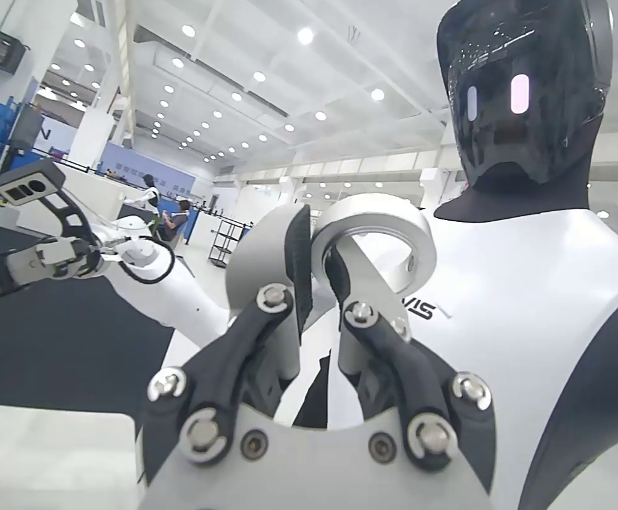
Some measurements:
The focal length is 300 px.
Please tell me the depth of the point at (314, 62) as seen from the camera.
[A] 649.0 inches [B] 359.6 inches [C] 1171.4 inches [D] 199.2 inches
[D] 199.2 inches
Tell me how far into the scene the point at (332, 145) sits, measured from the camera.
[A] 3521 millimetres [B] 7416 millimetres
[B] 7416 millimetres
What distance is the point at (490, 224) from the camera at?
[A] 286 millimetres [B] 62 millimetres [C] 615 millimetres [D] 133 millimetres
[A] 286 millimetres
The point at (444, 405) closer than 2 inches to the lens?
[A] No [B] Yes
[A] No
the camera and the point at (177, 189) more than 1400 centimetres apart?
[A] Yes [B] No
[B] No
